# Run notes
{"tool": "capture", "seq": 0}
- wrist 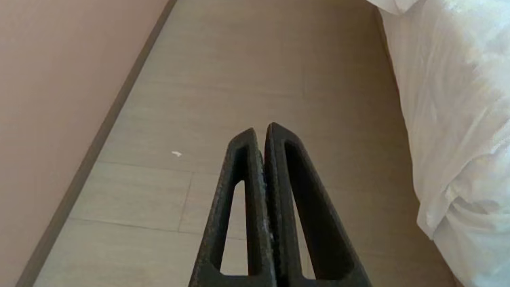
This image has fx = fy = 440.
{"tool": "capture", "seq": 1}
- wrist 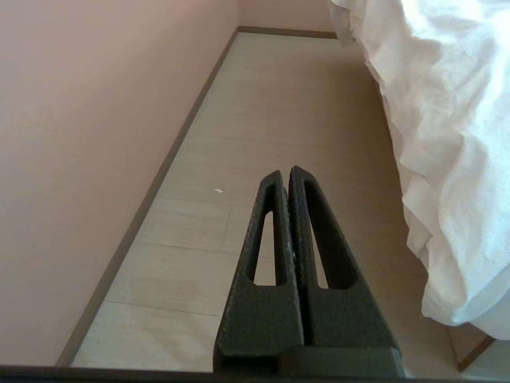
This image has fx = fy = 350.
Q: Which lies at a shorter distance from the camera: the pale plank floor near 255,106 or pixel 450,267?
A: Pixel 450,267
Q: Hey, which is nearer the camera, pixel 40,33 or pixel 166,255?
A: Pixel 40,33
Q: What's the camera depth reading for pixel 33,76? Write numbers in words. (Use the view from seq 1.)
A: Fifty-six centimetres
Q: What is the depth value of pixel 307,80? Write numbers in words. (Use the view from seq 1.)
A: One hundred seventy-one centimetres
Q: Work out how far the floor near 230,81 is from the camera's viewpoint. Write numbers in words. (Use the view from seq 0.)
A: One hundred thirty-nine centimetres
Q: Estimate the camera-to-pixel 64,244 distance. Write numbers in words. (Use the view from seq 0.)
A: Ninety-one centimetres
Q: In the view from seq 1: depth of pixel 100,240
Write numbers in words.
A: Eighty-two centimetres
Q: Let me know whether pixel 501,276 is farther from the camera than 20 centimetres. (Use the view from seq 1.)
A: Yes
